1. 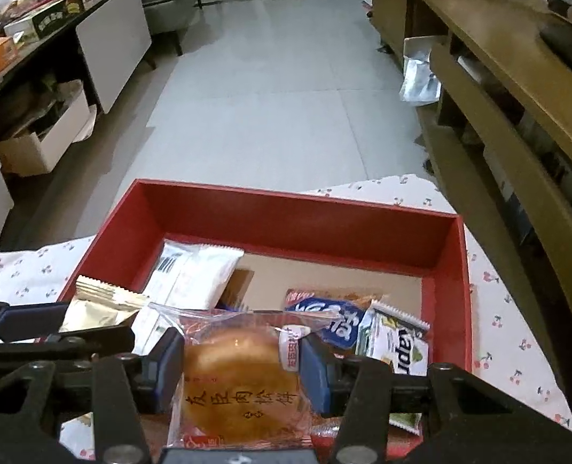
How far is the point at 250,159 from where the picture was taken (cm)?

Around 95.7 centimeters.

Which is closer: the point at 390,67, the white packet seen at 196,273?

The white packet seen at 196,273.

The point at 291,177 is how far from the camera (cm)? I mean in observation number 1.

Around 90.4 centimeters.

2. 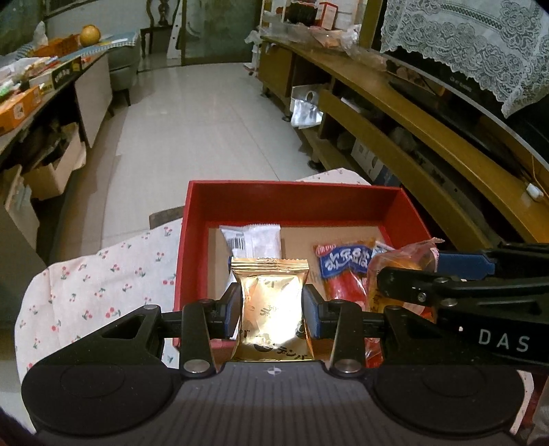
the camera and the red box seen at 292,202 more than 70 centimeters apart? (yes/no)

No.

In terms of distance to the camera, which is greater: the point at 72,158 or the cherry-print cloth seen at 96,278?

The point at 72,158.

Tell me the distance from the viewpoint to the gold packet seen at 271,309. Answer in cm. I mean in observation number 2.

Around 14.3 centimeters.

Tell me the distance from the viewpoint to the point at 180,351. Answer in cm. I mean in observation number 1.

Around 12.0 centimeters.

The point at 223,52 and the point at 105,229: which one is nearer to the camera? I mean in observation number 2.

The point at 105,229.

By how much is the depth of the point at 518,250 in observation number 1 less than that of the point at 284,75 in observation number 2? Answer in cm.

50.7 centimeters.

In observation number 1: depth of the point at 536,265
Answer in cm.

Around 52.3 centimeters.

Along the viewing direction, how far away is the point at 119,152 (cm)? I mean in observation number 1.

Around 101.3 centimeters.

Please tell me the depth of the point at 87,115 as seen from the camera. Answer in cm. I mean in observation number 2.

Around 67.6 centimeters.

